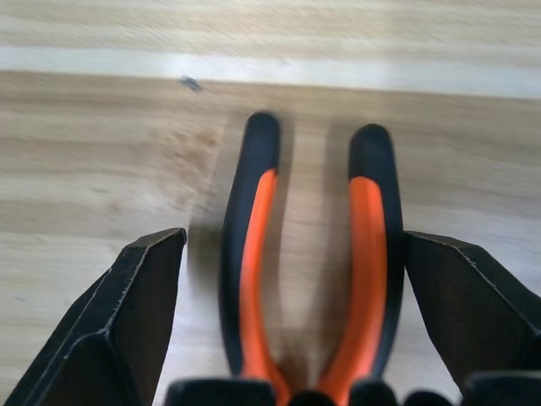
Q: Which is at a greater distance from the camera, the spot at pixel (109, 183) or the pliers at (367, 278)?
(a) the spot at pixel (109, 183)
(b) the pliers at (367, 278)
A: (a) the spot at pixel (109, 183)
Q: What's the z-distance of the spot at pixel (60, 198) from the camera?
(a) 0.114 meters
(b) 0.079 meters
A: (a) 0.114 meters
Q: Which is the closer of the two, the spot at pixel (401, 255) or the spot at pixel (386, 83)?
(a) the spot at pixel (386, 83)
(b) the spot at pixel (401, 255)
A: (b) the spot at pixel (401, 255)
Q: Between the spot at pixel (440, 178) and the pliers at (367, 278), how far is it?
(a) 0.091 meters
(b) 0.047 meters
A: (b) 0.047 meters
